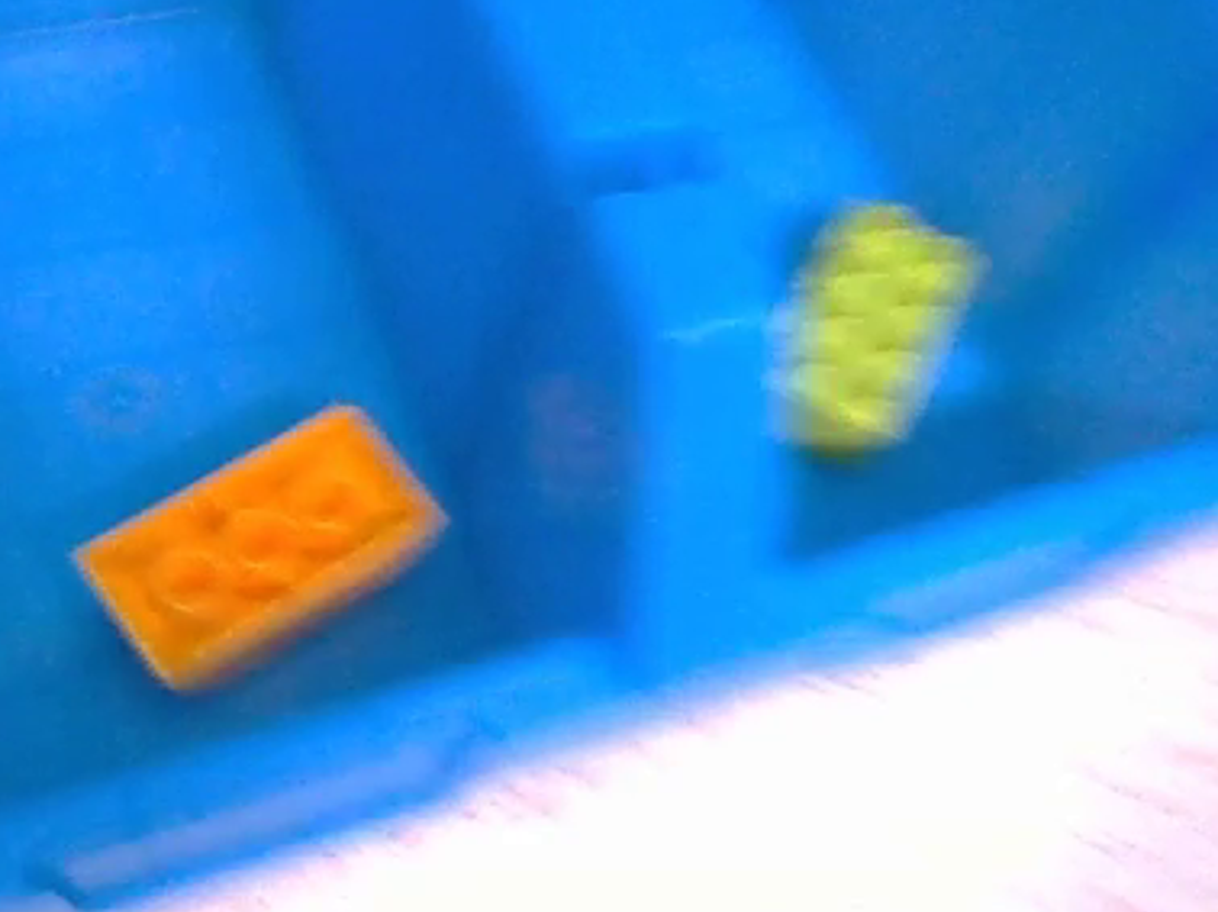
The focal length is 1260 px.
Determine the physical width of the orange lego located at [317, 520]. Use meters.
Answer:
Around 0.04 m, I'd say.
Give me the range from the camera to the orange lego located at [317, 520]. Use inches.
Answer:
The depth is 10 in.
